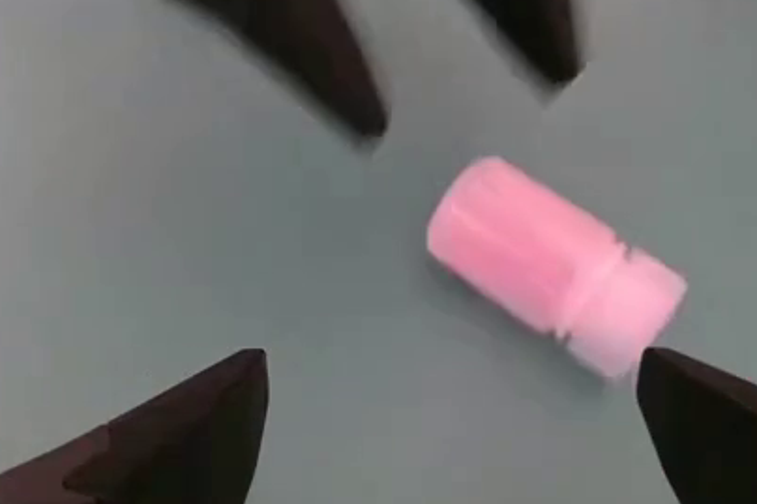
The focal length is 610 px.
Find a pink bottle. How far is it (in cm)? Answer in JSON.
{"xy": [538, 255], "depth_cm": 15.5}
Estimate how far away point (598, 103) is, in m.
0.22
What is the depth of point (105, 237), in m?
0.18
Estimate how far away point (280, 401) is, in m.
0.16
